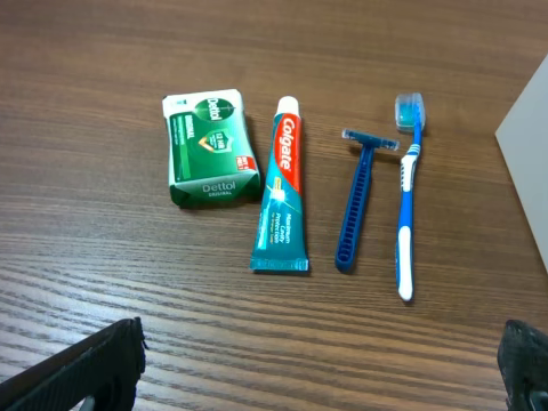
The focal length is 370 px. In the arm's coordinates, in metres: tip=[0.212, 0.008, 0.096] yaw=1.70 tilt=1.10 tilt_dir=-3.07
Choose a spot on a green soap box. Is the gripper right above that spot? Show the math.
Green soap box: pixel (212, 164)
Spot straight below the gripper: (296, 405)
Offset right in the picture ≈ -0.062 m
Offset up in the picture ≈ 0.131 m
Picture right, in the arm's axes = (cos(yaw), sin(yaw)) = (cos(1.70), sin(1.70)) = (-0.129, 0.992)
Picture up, in the arm's axes = (-sin(yaw), cos(yaw)) = (-0.992, -0.129)
Move = offset right × picture right + offset up × picture up = -0.062 × (-0.129, 0.992) + 0.131 × (-0.992, -0.129) = (-0.122, -0.078) m
Goal = tip + move = (0.212, 0.008) + (-0.122, -0.078) = (0.090, -0.070) m
Distance to move = √((-0.122)² + (-0.078)²) = 0.145 m
Lined up (within 0.02 m)? 0.145 ≥ 0.02, so no
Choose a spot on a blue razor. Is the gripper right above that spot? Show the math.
Blue razor: pixel (372, 142)
Spot straight below the gripper: (296, 405)
Offset right in the picture ≈ 0.048 m
Offset up in the picture ≈ 0.179 m
Picture right, in the arm's axes = (cos(yaw), sin(yaw)) = (cos(1.70), sin(1.70)) = (-0.129, 0.992)
Picture up, in the arm's axes = (-sin(yaw), cos(yaw)) = (-0.992, -0.129)
Move = offset right × picture right + offset up × picture up = 0.048 × (-0.129, 0.992) + 0.179 × (-0.992, -0.129) = (-0.184, 0.025) m
Goal = tip + move = (0.212, 0.008) + (-0.184, 0.025) = (0.028, 0.033) m
Distance to move = √((-0.184)² + 0.025²) = 0.186 m
Lined up (within 0.02 m)? 0.186 ≥ 0.02, so no
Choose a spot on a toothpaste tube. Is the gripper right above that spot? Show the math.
Toothpaste tube: pixel (279, 252)
Spot straight below the gripper: (296, 405)
Offset right in the picture ≈ -0.016 m
Offset up in the picture ≈ 0.082 m
Picture right, in the arm's axes = (cos(yaw), sin(yaw)) = (cos(1.70), sin(1.70)) = (-0.129, 0.992)
Picture up, in the arm's axes = (-sin(yaw), cos(yaw)) = (-0.992, -0.129)
Move = offset right × picture right + offset up × picture up = -0.016 × (-0.129, 0.992) + 0.082 × (-0.992, -0.129) = (-0.079, -0.026) m
Goal = tip + move = (0.212, 0.008) + (-0.079, -0.026) = (0.133, -0.018) m
Distance to move = √((-0.079)² + (-0.026)²) = 0.083 m
Lined up (within 0.02 m)? 0.083 ≥ 0.02, so no
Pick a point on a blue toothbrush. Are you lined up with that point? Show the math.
Blue toothbrush: pixel (408, 104)
Spot straight below the gripper: (296, 405)
Offset right in the picture ≈ 0.084 m
Offset up in the picture ≈ 0.234 m
Picture right, in the arm's axes = (cos(yaw), sin(yaw)) = (cos(1.70), sin(1.70)) = (-0.129, 0.992)
Picture up, in the arm's axes = (-sin(yaw), cos(yaw)) = (-0.992, -0.129)
Move = offset right × picture right + offset up × picture up = 0.084 × (-0.129, 0.992) + 0.234 × (-0.992, -0.129) = (-0.243, 0.053) m
Goal = tip + move = (0.212, 0.008) + (-0.243, 0.053) = (-0.031, 0.061) m
Distance to move = √((-0.243)² + 0.053²) = 0.249 m
Lined up (within 0.02 m)? 0.249 ≥ 0.02, so no
